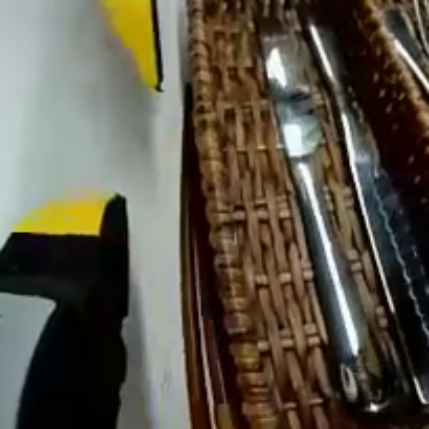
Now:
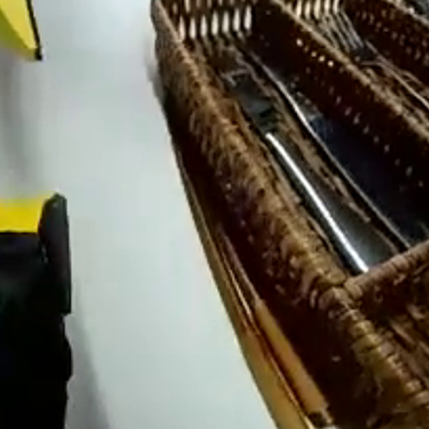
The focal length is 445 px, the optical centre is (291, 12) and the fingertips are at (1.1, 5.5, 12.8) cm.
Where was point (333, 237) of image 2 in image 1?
[335, 340]
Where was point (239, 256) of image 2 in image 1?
[218, 341]
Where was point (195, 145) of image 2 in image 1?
[205, 167]
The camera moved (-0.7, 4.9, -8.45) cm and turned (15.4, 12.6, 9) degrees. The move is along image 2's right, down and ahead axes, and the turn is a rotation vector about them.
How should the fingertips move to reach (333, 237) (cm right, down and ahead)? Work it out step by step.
Same point in image 1: (335, 340)
Lens distortion: too large to triangulate
Depth ≈ 18.3 cm
Right of the camera ≈ 1.9 cm
Down from the camera ≈ 10.3 cm
Offset = (right, down, depth) − fingertips = (1.9, 10.3, 18.3) − (1.1, 5.5, 12.8) = (0.8, 4.8, 5.5) cm
Would closing now pinch that exact spot? no
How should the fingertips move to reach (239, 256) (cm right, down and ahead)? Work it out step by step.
Same point in image 1: (218, 341)
Lens distortion: too large to triangulate
Depth ≈ 17.1 cm
Right of the camera ≈ -2.3 cm
Down from the camera ≈ 10.6 cm
Offset = (right, down, depth) − fingertips = (-2.3, 10.6, 17.1) − (1.1, 5.5, 12.8) = (-3.4, 5.1, 4.3) cm
Would closing now pinch that exact spot? no
